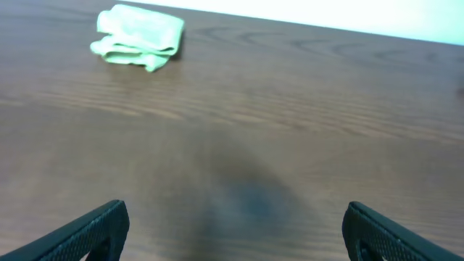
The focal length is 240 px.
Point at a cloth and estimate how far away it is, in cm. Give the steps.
Location: (141, 43)
Opposite edges: (97, 28), (177, 47)
Apparent size = √((177 − 97)² + (47 − 28)²) = 82 px
True size ≈ 13.2 cm
Distance from the camera = focal length × true size / apparent size = 240 × 13.2 / 82 = 38.6 cm
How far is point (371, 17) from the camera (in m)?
0.579
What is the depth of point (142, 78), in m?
0.382
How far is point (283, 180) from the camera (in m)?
0.296
